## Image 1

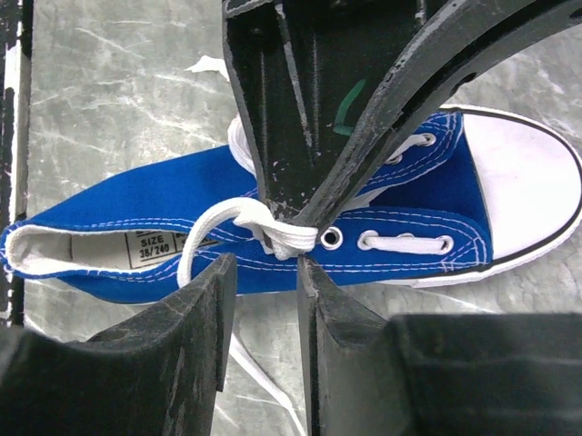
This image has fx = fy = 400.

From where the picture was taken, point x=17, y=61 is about 24.6 cm away.
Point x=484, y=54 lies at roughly 11.0 cm from the camera.
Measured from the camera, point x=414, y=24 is 10.0 cm away.
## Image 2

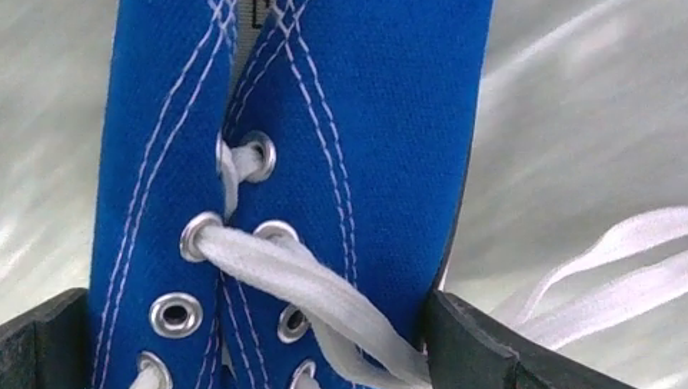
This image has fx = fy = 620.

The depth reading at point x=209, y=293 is 12.1 cm.
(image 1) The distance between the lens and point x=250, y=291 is 16.9 cm.
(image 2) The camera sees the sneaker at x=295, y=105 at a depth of 12.1 cm.
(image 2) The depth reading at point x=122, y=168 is 11.3 cm.
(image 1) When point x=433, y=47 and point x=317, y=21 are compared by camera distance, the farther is point x=317, y=21.
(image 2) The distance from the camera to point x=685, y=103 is 16.7 cm.
